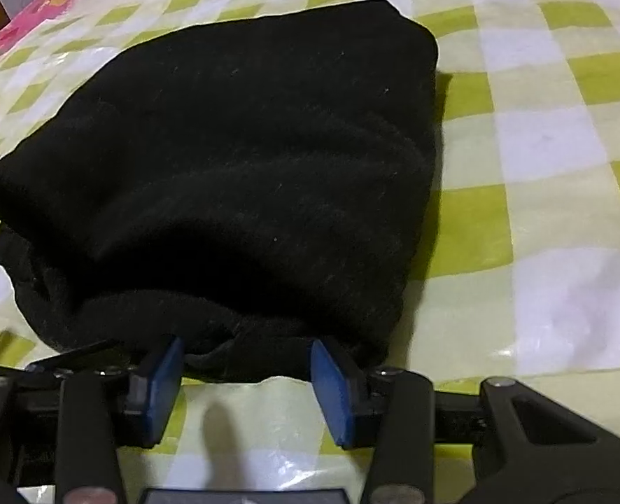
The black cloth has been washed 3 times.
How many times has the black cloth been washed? The black cloth has been washed 3 times.
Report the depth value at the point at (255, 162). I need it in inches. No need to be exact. 9 inches.
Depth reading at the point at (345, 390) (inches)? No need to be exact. 4 inches.
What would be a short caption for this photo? Black cloth in front of a robot gripper
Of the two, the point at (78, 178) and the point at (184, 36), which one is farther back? The point at (184, 36).
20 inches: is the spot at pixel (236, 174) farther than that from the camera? No.
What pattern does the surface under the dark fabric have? It has a checkered pattern of yellow-green and white.
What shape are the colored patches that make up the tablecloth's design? Squares or rectangles
